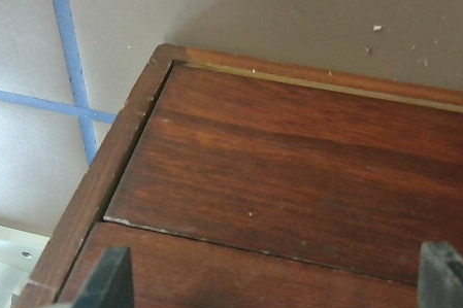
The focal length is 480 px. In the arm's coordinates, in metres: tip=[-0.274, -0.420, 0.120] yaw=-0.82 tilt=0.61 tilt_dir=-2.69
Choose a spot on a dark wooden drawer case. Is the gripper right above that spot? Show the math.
Dark wooden drawer case: at (275, 194)
Where the gripper would land: (314, 38)
Offset right in the image ≈ -0.005 m
Offset up in the image ≈ -0.014 m
Image right, in the arm's axes = (cos(yaw), sin(yaw)) = (cos(-0.82), sin(-0.82)) = (0.682, -0.731)
Image up, in the arm's axes = (-sin(yaw), cos(yaw)) = (0.731, 0.682)
Move = offset right × image right + offset up × image up = -0.005 × (0.682, -0.731) + (-0.014) × (0.731, 0.682) = (-0.014, -0.006) m
Target = tip + move = (-0.274, -0.420) + (-0.014, -0.006) = (-0.288, -0.426) m
Length of the move = √((-0.014)² + (-0.006)²) = 0.015 m
Lined up (within 0.02 m)? 0.015 < 0.02, so yes
